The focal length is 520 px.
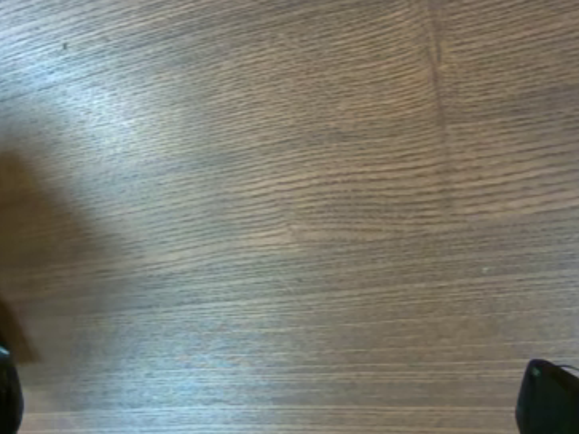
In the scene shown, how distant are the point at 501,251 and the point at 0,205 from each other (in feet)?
0.859

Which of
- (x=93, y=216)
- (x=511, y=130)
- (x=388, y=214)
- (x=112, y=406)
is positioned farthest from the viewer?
(x=112, y=406)

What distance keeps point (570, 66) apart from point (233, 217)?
0.161 metres

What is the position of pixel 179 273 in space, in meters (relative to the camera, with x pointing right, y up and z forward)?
(-0.058, -0.030, 0.274)

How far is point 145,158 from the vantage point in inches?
10.09

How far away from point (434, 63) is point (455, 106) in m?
0.020

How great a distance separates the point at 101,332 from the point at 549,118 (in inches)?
10.01

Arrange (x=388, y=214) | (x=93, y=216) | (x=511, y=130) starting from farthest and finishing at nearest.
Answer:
(x=93, y=216) > (x=388, y=214) > (x=511, y=130)

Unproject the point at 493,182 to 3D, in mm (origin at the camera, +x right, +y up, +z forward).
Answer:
(89, 15, 228)

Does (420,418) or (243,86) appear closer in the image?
(243,86)

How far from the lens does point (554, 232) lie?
23.0 centimetres

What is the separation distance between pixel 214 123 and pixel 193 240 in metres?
0.062

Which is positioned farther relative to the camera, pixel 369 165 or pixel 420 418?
pixel 420 418

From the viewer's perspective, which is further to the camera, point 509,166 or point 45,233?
point 45,233

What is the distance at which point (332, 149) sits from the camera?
0.237 metres

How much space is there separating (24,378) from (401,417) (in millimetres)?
227

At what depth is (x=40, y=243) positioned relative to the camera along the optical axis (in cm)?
28.5

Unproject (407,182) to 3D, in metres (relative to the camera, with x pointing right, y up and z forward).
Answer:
(0.053, 0.016, 0.235)

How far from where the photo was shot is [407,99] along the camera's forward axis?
8.82 inches

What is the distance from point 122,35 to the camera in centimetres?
23.9

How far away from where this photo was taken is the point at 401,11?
21.3 cm

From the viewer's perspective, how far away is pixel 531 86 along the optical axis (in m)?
0.213

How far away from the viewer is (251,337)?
10.92 inches
